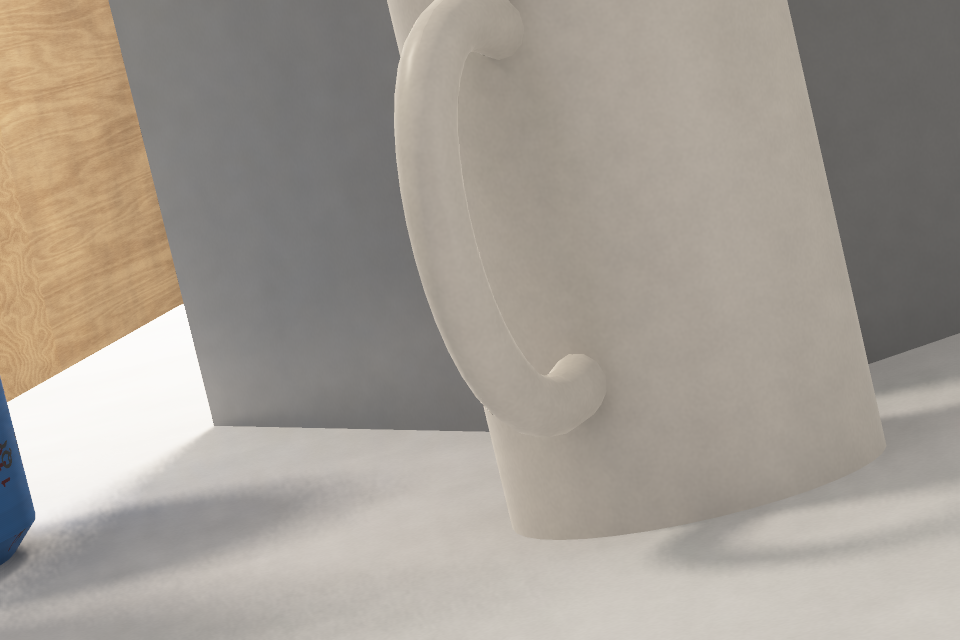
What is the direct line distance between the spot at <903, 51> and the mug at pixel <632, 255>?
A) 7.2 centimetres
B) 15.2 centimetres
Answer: B) 15.2 centimetres
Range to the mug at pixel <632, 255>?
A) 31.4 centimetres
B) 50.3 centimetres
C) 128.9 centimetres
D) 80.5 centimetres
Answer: B) 50.3 centimetres
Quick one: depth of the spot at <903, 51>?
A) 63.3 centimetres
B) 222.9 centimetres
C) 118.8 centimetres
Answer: A) 63.3 centimetres
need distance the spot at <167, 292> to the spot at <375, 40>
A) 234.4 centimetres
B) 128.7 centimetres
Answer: A) 234.4 centimetres
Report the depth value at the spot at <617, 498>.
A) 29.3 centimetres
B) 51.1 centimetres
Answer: B) 51.1 centimetres
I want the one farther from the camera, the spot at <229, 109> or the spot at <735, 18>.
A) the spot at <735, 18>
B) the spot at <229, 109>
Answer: B) the spot at <229, 109>
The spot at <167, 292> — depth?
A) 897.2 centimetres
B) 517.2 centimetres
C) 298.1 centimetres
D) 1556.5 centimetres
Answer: C) 298.1 centimetres
